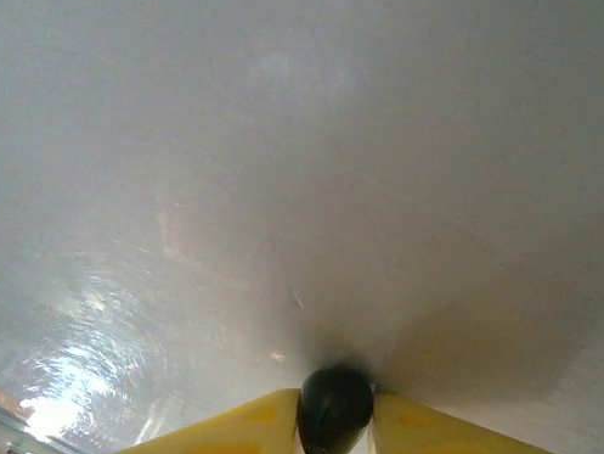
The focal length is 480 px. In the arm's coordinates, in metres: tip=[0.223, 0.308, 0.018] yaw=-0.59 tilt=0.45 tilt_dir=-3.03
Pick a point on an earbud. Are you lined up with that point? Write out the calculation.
Earbud: at (334, 403)
Going straight down, the gripper lands at: (338, 413)
Offset right in the picture ≈ 0.001 m
Offset up in the picture ≈ 0.013 m
Picture right, in the arm's axes = (cos(yaw), sin(yaw)) = (cos(-0.59), sin(-0.59)) = (0.831, -0.556)
Picture up, in the arm's axes = (-sin(yaw), cos(yaw)) = (0.556, 0.831)
Move = offset right × picture right + offset up × picture up = 0.001 × (0.831, -0.556) + 0.013 × (0.556, 0.831) = (0.008, 0.010) m
Goal = tip + move = (0.223, 0.308) + (0.008, 0.010) = (0.231, 0.318) m
Distance to move = √(0.008² + 0.010²) = 0.013 m
Lined up (within 0.02 m)? 0.013 < 0.02, so yes
